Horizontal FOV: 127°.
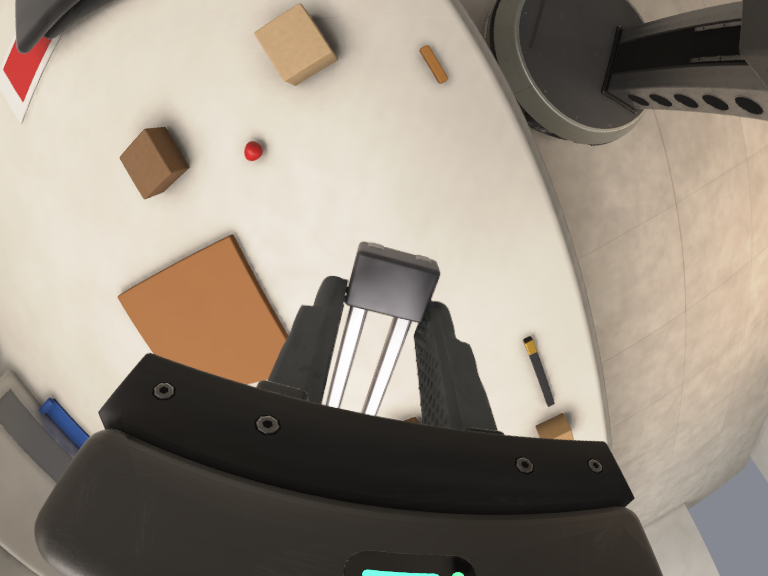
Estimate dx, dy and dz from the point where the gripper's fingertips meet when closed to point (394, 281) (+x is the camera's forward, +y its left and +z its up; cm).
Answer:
(-1.7, -0.5, 1.2)

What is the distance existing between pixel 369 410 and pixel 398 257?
0.283 ft

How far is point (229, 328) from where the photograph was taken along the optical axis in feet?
1.312

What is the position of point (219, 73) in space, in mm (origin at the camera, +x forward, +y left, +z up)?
(282, 169, 221)

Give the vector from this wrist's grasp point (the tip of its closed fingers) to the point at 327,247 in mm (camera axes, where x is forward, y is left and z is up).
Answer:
(214, 60, 52)

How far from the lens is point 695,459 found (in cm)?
195.2

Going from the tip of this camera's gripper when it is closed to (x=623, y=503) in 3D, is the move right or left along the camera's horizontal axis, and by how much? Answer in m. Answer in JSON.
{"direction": "right", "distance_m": 0.054}

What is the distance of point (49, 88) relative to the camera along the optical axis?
0.854 feet

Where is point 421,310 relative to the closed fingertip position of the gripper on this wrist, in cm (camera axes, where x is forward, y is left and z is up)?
(-1.2, -1.6, 0.0)

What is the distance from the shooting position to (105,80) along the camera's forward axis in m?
0.270

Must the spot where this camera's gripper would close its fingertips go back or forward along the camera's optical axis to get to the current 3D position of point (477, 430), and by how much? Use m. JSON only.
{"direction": "back", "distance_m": 0.070}

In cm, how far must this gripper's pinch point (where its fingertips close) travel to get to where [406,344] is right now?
27.4

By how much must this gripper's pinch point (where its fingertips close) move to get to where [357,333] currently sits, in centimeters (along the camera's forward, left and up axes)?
(0.0, 1.1, -1.1)

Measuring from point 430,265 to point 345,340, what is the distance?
0.052 m

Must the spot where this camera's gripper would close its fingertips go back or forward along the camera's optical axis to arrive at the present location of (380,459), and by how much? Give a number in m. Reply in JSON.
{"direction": "back", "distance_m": 0.097}

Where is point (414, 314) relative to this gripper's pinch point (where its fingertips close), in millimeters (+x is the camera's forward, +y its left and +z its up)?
(-11, -13, -2)

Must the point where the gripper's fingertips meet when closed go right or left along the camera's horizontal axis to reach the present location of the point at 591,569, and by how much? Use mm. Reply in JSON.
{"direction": "right", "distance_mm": 36}

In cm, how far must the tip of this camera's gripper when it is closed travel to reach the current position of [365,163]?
21.9

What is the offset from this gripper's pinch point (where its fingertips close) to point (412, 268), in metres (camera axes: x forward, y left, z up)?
(-0.020, -0.012, 0.016)

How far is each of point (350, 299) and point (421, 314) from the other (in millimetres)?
30
